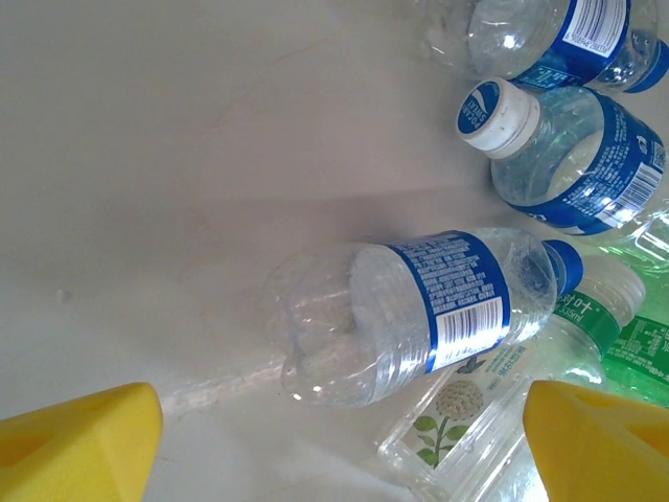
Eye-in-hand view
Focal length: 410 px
<question>Looking down the gripper's axis, how far ahead of the tips is the blue-labelled bottle @ [577, 164]?</question>
<answer>Roughly 10.4 cm.</answer>
<question>To point my fingers straight at the blue-labelled bottle @ [577, 164], up or down in my image?</question>
<answer>The gripper should go up.</answer>
<question>How far must the arm move sideways so the gripper is aligned with the blue-labelled bottle @ [577, 164]?</question>
<answer>My estimate is 10.1 cm to the right.</answer>
